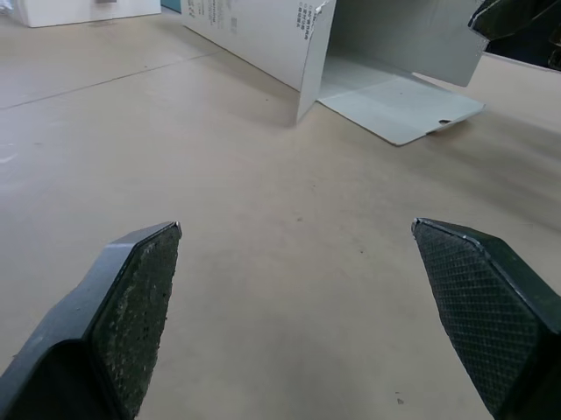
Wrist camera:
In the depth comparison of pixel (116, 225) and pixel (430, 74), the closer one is pixel (116, 225).
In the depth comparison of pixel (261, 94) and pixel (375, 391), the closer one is pixel (375, 391).
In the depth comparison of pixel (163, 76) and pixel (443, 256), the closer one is pixel (443, 256).
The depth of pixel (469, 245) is 7.4 cm.
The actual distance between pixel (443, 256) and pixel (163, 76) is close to 27.6 cm.
